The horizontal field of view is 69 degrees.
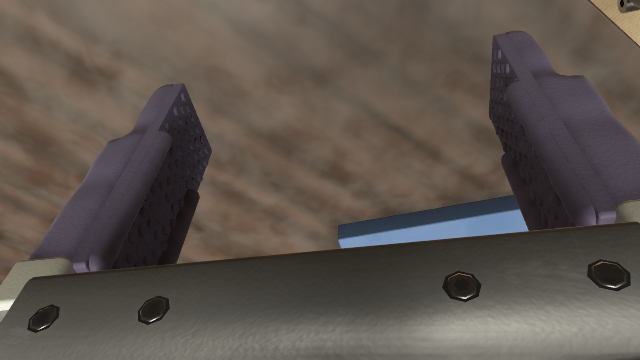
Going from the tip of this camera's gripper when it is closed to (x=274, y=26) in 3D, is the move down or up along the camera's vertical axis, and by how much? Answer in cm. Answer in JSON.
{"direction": "up", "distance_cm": 8.9}

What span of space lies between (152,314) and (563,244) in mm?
58

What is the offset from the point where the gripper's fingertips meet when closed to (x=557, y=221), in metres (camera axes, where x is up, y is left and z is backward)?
(-0.035, -0.045, 0.052)

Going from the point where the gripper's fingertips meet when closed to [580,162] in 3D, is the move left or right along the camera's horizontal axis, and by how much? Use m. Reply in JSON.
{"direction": "right", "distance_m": 0.044}

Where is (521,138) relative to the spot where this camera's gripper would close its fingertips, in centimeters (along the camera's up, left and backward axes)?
(-1.6, -4.5, 3.4)

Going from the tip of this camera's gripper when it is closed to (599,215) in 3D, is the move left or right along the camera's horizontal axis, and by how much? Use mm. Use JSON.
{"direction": "right", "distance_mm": 41}

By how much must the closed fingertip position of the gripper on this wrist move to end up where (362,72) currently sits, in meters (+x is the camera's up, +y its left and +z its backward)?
(0.059, -0.028, -0.221)

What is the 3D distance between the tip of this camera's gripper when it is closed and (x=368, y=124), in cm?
25.6

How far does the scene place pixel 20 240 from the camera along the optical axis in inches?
20.20

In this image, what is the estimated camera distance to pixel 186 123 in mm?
147

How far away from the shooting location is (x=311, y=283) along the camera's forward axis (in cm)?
6.5

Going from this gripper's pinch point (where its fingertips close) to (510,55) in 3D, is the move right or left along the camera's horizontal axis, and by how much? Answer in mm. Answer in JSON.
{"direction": "right", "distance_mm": 45}

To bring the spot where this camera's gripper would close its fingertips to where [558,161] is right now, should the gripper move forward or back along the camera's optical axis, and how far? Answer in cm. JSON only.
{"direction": "back", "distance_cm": 6.1}

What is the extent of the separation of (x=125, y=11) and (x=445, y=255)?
35.1cm

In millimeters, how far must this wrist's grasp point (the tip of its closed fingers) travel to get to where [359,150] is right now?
272

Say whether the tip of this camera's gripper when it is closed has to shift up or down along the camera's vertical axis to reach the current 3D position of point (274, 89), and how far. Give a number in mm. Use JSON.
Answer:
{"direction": "up", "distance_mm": 48}

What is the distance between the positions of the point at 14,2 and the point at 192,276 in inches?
14.63

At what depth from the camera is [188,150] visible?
147mm

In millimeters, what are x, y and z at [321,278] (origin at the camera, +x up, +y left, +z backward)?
(-14, 0, -66)

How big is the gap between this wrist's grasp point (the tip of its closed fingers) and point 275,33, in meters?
0.22
